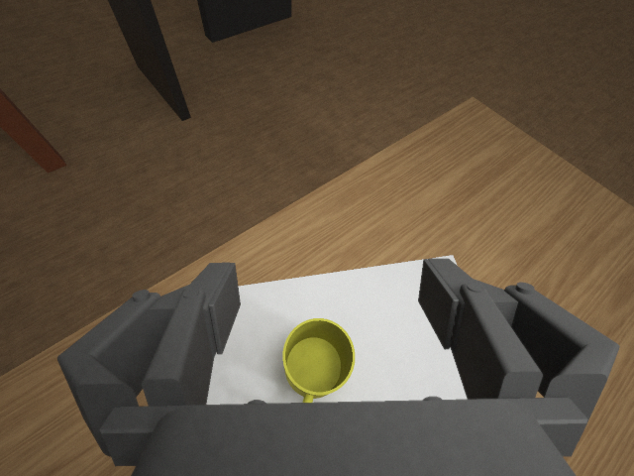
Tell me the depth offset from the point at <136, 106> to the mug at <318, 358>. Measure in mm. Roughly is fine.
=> -1277
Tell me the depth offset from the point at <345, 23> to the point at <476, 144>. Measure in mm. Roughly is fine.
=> -1611
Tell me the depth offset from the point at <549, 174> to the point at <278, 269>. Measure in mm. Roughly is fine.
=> -156
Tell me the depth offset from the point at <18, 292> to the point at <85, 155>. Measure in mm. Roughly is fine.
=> 348
